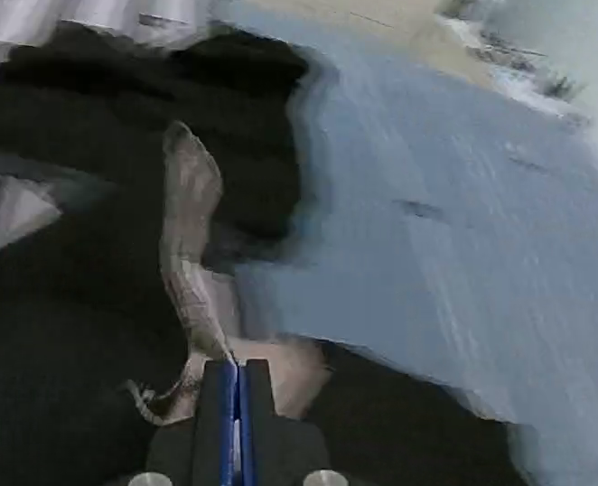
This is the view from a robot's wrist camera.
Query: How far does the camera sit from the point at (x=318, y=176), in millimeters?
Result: 640 mm
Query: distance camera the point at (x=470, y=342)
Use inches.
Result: 22 in
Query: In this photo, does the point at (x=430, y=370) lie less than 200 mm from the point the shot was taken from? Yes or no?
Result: no
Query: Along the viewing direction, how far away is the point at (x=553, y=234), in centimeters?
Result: 85 cm
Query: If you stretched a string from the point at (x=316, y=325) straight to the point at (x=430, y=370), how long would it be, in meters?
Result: 0.12 m
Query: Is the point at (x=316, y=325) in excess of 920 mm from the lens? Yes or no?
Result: no
